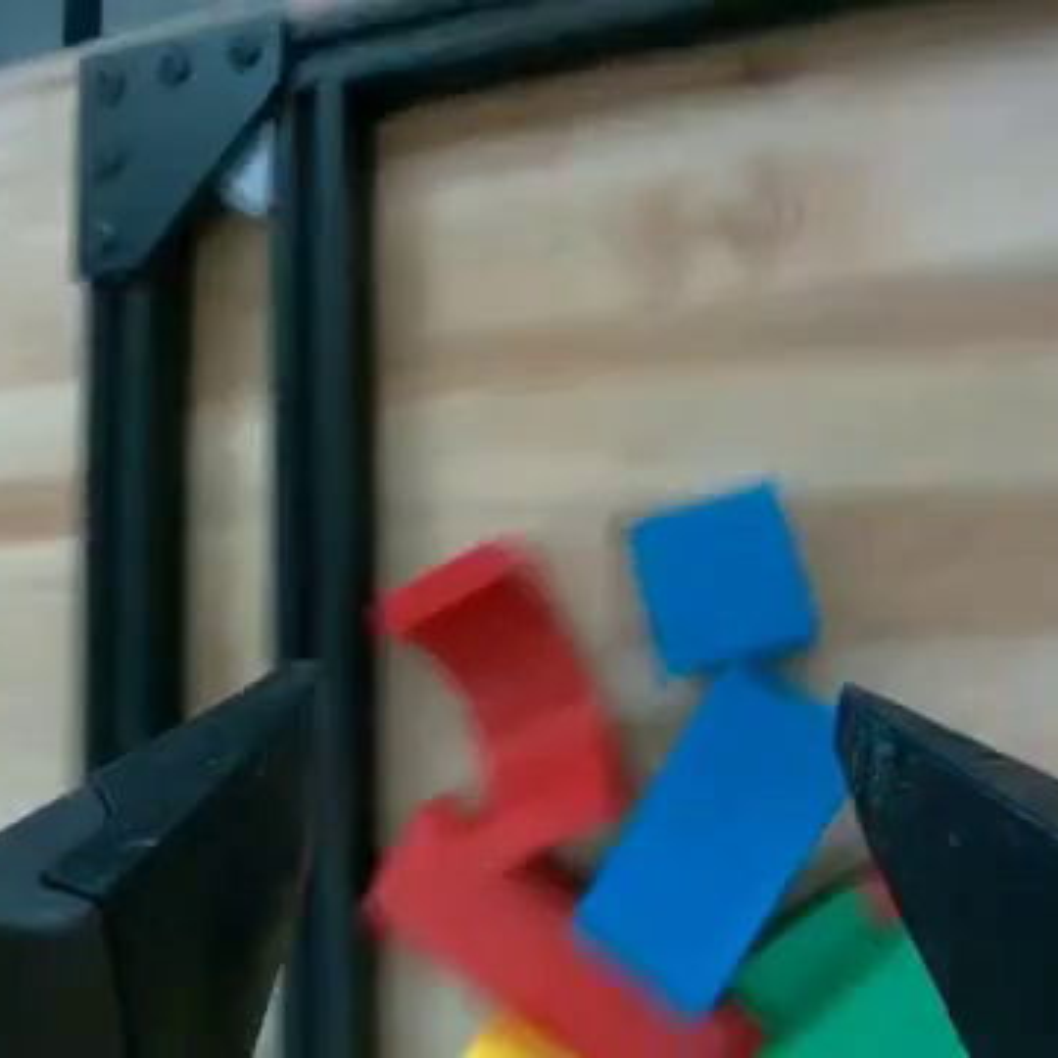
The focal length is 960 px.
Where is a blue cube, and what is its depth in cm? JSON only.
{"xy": [721, 574], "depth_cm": 18.7}
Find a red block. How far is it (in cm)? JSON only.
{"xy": [495, 662], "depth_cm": 20.7}
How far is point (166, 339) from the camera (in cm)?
24.9
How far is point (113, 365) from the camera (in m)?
0.248
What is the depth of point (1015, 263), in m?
0.192
